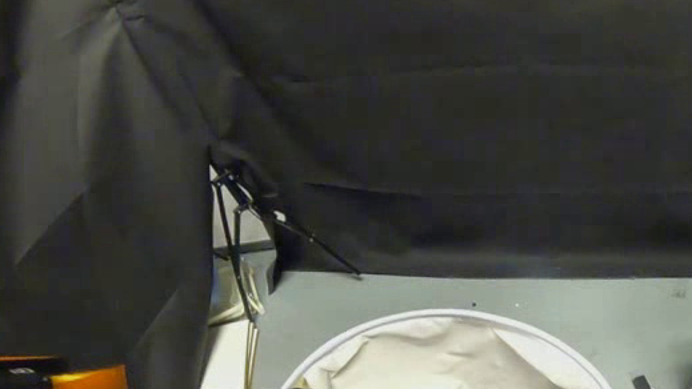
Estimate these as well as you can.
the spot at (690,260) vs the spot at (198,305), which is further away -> spot at (198,305)
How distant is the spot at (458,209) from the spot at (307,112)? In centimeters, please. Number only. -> 40.1
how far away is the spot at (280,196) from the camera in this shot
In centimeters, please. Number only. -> 101.7
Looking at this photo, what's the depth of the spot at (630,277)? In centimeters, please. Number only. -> 83.5
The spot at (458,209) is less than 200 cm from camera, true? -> yes
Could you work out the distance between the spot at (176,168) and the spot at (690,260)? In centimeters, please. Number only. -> 122.1
